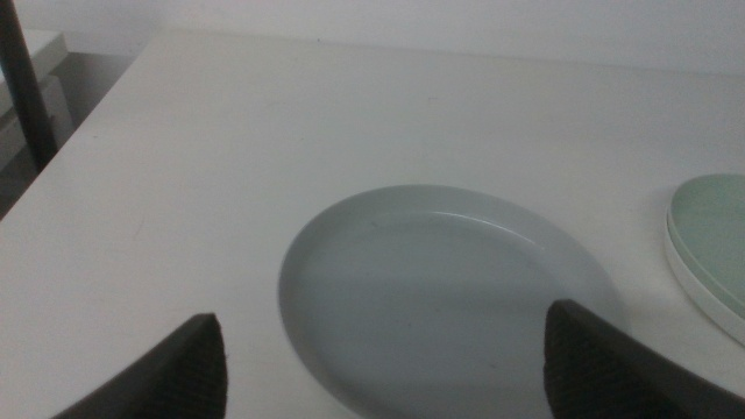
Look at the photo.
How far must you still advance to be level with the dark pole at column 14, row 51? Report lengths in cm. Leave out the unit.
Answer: 27.8
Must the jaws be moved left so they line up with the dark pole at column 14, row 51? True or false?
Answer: True.
